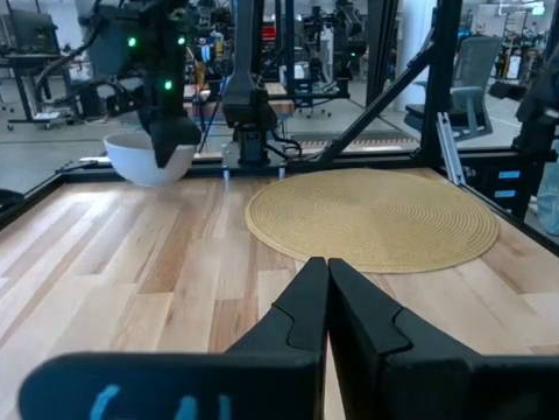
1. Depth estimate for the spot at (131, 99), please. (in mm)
523 millimetres
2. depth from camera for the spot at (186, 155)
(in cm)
62 centimetres
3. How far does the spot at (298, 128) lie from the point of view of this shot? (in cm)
335 centimetres
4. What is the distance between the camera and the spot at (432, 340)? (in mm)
60 millimetres
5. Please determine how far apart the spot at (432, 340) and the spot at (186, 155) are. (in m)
0.60 metres
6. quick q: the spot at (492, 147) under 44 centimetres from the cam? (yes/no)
no
